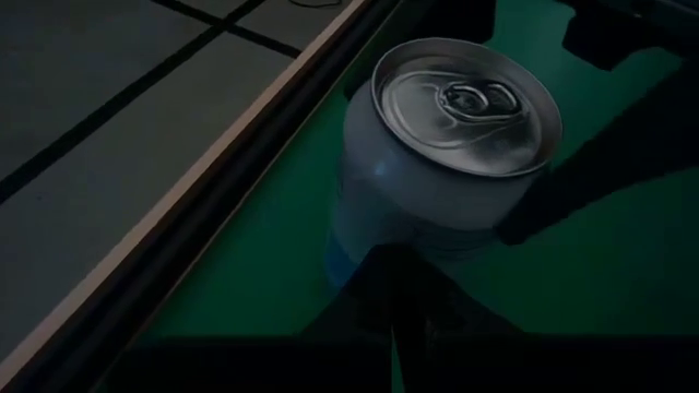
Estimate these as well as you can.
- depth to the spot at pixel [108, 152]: 122.8 centimeters.
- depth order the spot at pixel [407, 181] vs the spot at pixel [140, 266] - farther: The spot at pixel [140, 266].
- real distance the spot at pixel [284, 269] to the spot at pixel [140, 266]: 7.1 centimeters.
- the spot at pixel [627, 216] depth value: 24.4 centimeters.
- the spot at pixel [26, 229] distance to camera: 104.8 centimeters.
